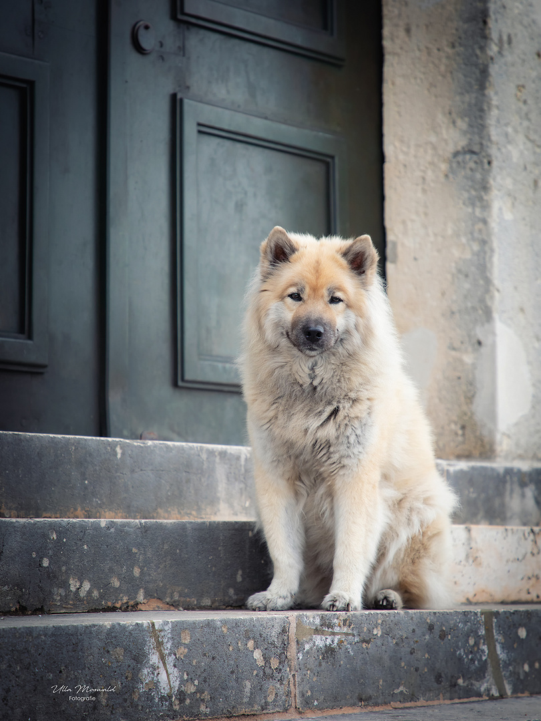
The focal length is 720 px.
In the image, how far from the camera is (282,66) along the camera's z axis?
4250mm

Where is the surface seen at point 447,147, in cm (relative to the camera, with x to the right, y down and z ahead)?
(107, -129, 436)

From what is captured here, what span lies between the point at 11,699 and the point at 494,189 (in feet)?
12.0

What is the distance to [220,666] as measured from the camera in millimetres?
2074

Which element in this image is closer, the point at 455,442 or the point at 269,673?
the point at 269,673

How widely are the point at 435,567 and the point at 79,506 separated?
55.8 inches

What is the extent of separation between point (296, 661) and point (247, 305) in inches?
54.5

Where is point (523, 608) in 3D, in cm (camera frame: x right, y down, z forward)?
(103, 101, 292)

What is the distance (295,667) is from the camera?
7.26 feet

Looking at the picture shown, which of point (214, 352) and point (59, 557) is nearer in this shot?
point (59, 557)

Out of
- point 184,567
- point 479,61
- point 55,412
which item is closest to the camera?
point 184,567

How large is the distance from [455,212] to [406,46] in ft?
3.60

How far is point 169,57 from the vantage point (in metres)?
3.89

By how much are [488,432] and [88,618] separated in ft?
9.11

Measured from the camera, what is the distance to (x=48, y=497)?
2.65m

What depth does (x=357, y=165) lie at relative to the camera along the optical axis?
14.9ft

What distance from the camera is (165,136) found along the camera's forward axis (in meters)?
3.86

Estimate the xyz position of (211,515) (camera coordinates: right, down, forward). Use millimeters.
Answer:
(-258, 676, 3146)

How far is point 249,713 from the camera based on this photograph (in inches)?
83.1

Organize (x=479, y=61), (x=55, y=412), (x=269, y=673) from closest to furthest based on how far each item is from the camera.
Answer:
1. (x=269, y=673)
2. (x=55, y=412)
3. (x=479, y=61)

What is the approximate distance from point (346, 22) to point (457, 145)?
1032 millimetres

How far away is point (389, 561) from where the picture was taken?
9.30 ft

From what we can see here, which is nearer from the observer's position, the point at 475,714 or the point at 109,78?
the point at 475,714
